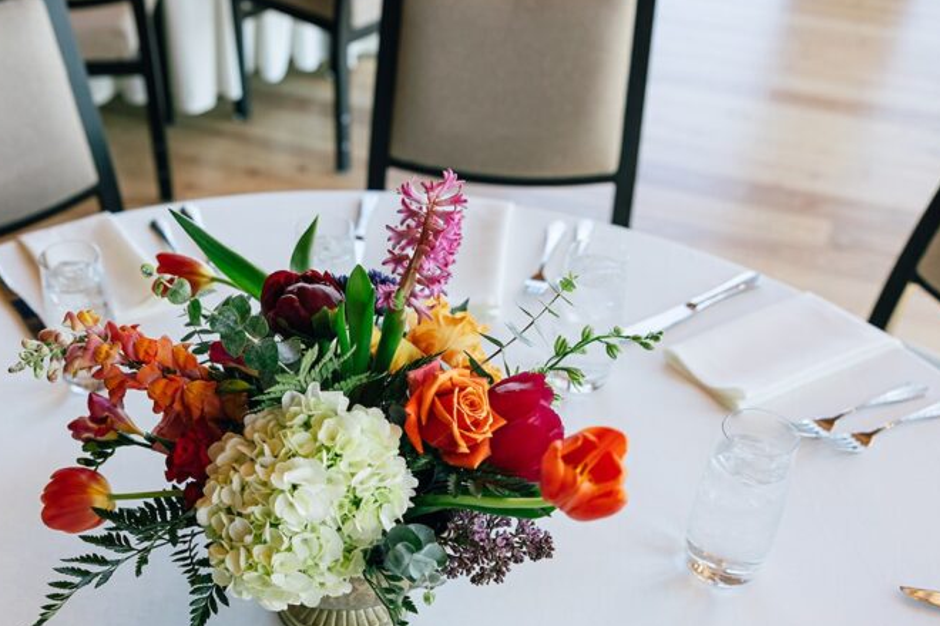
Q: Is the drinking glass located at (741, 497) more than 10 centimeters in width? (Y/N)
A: N
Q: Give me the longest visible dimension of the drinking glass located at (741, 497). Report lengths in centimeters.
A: 14.0 centimeters
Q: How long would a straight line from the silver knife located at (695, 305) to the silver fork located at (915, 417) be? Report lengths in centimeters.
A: 23.5 centimeters
